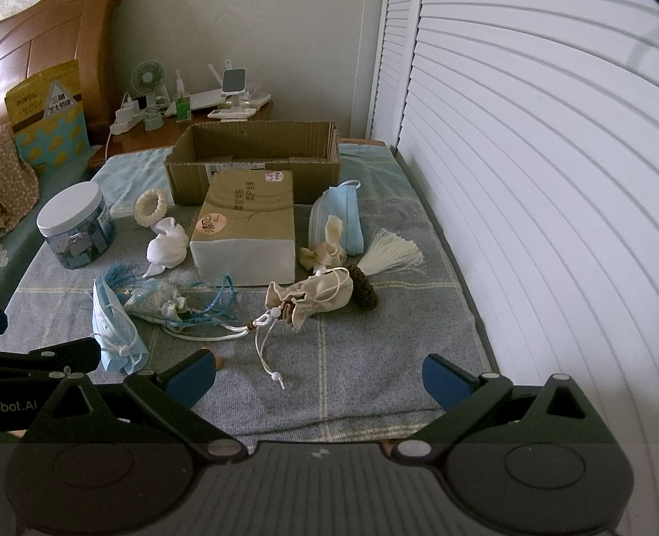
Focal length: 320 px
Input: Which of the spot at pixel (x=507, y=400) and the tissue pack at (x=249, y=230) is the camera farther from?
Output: The tissue pack at (x=249, y=230).
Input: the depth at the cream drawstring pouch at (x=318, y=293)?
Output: About 25 centimeters.
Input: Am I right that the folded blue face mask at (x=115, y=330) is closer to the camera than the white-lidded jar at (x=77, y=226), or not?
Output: Yes.
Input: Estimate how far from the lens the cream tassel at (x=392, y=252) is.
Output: About 34 centimeters.
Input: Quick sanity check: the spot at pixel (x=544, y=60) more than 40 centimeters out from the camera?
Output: No.
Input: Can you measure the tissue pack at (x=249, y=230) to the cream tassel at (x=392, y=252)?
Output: About 15 centimeters.
